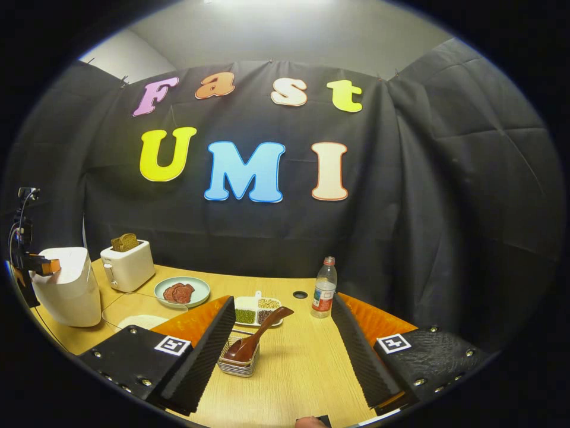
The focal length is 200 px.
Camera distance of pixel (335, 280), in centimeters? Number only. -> 50.3
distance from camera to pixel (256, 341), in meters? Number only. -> 0.295
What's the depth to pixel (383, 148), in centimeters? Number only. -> 79.1
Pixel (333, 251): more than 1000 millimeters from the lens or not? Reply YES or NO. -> NO.
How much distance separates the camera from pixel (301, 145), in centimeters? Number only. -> 82.1
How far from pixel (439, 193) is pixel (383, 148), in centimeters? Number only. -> 38.6
